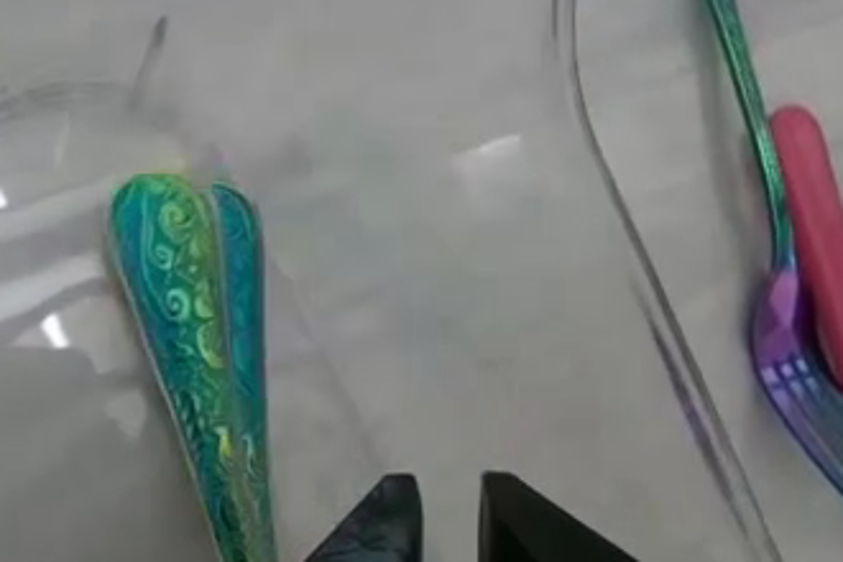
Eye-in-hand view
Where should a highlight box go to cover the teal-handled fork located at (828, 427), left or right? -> Right
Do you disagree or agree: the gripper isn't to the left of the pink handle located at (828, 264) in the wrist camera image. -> Disagree
